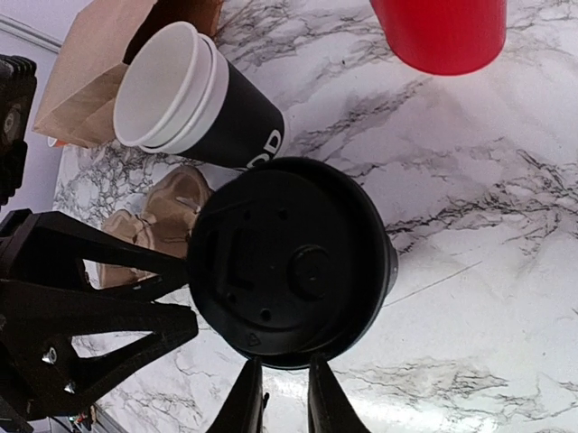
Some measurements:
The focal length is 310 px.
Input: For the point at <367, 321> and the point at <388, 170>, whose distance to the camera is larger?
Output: the point at <388, 170>
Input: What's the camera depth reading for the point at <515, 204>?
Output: about 16.5cm
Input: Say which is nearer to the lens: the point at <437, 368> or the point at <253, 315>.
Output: the point at <253, 315>
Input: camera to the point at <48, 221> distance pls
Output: about 12.2cm
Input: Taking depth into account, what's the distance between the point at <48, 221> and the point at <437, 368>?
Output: about 24.5cm
